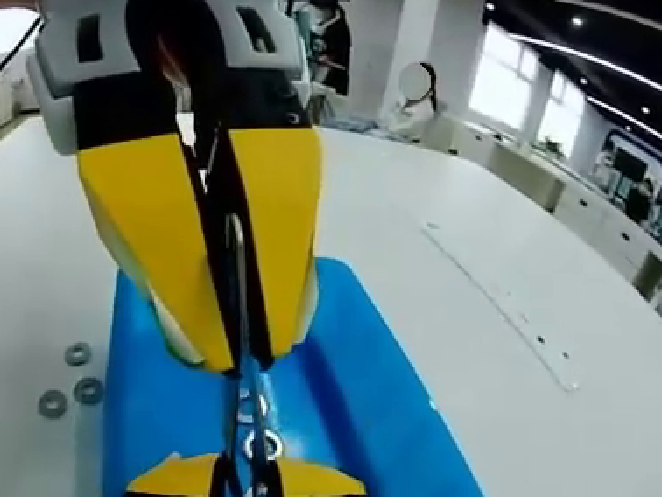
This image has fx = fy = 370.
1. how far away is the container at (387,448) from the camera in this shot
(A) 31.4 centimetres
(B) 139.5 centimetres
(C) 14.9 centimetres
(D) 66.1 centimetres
(C)
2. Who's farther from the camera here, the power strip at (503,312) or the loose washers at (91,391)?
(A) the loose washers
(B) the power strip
(B)
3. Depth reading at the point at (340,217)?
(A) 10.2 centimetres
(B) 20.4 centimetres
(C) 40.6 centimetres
(C)
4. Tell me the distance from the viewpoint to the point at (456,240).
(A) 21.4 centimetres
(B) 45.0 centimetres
(B)
